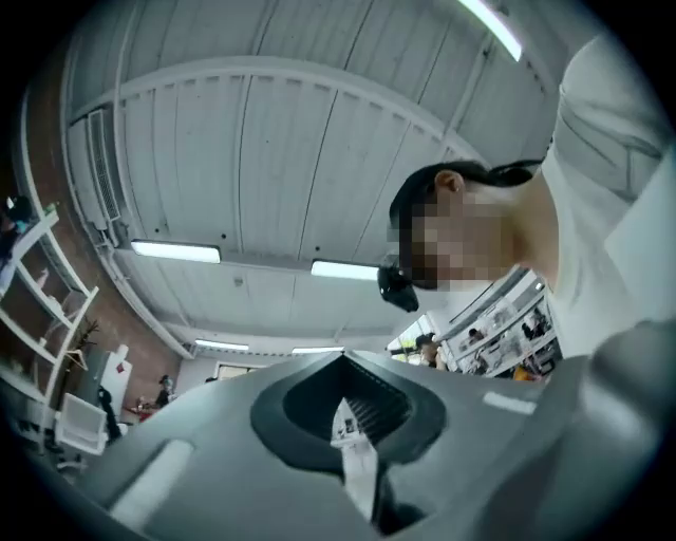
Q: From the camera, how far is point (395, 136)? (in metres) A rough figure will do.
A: 1.20
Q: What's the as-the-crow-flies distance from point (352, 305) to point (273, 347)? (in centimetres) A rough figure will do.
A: 265
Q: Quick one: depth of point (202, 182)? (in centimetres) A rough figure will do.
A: 117
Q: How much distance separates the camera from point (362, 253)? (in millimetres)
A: 2151
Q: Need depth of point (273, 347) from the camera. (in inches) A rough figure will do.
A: 154
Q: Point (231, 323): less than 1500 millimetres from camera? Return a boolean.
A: false
